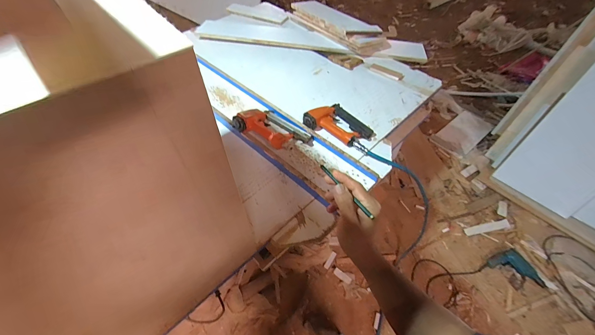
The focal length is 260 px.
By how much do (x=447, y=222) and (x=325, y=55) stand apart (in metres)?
1.16

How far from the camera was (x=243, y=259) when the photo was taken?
64.2 centimetres

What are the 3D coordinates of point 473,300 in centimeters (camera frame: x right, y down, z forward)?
(87.0, 65.5, 129.3)

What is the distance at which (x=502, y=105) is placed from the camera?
203.4 centimetres

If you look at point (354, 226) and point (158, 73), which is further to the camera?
point (354, 226)

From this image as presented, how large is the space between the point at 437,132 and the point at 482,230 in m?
0.79

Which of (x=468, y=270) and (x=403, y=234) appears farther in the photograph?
(x=403, y=234)

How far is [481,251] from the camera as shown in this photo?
1418mm

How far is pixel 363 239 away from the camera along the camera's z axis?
406 millimetres

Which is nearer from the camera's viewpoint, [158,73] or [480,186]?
[158,73]

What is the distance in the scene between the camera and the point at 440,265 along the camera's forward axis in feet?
4.57

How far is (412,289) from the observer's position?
1.327 feet

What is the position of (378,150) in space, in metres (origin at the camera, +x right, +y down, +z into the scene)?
(0.282, -0.060, 0.910)

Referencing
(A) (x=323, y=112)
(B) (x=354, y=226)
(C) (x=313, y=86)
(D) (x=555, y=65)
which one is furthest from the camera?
(D) (x=555, y=65)

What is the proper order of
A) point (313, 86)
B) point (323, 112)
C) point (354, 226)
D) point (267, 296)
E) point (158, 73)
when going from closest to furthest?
1. point (158, 73)
2. point (354, 226)
3. point (323, 112)
4. point (313, 86)
5. point (267, 296)

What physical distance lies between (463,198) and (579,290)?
64.9 cm

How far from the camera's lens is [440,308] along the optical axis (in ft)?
1.34

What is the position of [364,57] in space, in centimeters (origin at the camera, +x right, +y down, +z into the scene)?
(31.0, -51.1, 121.8)

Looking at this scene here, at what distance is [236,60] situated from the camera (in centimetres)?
119.8

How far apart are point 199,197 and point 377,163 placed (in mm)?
614

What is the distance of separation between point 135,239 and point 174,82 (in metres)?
0.24

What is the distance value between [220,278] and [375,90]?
90.7cm

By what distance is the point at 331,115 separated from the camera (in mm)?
956
